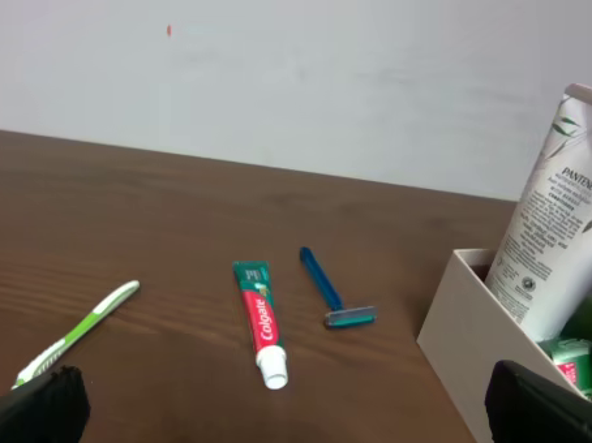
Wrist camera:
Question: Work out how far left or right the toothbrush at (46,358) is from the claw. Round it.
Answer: 16 cm left

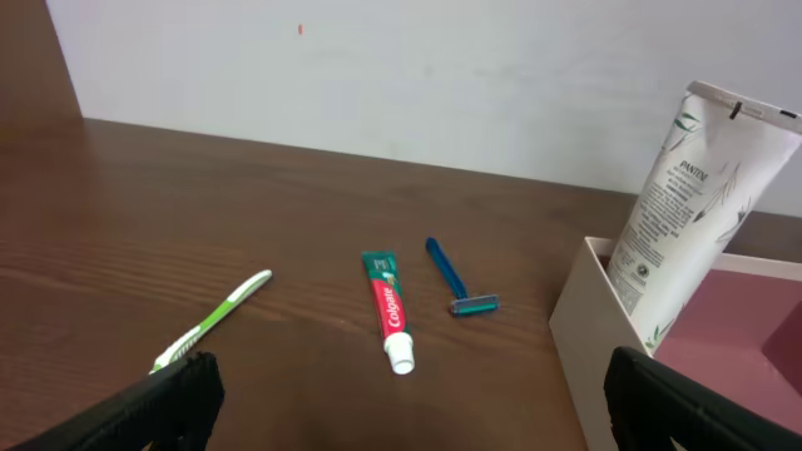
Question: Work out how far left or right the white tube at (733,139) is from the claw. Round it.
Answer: 17 cm right

